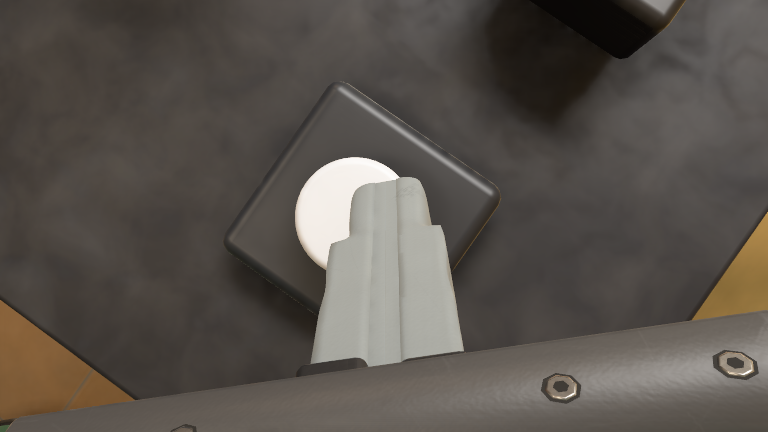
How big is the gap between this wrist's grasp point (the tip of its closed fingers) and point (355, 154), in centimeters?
12.5

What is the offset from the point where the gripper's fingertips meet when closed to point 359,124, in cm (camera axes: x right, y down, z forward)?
(-1.5, -4.5, 12.1)

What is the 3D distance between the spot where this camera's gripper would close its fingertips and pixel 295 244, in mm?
131

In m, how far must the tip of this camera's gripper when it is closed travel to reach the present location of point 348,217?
0.09

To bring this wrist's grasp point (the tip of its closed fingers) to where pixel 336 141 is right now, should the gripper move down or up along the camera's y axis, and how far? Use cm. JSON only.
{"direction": "up", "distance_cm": 3.6}

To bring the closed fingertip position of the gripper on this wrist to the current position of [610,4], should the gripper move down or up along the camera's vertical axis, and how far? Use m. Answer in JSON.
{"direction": "up", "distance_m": 0.090}

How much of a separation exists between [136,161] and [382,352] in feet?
0.87

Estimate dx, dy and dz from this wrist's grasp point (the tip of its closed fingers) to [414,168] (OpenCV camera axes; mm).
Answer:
(13, -22, 119)

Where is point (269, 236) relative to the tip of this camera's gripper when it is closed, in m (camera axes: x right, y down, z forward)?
(-0.062, 0.013, 0.121)

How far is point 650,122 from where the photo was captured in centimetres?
30.6

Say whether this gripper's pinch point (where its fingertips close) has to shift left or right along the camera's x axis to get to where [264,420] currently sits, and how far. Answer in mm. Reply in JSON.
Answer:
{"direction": "left", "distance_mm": 18}

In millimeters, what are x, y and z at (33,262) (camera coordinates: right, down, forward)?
(-202, 27, 319)

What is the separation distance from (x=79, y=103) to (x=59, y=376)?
3.121 ft

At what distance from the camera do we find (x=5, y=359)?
107.5cm

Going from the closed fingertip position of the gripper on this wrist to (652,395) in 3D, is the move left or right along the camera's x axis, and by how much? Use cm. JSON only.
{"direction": "right", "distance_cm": 2.9}

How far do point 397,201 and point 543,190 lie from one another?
18.2 cm

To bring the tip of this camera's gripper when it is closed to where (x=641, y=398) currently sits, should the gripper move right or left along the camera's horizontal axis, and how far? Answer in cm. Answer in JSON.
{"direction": "right", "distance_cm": 2.8}

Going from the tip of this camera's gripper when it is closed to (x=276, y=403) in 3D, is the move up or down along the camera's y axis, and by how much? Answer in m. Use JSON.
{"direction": "down", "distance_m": 0.028}

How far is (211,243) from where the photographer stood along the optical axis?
12.38 inches

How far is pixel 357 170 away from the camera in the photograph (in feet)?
0.84
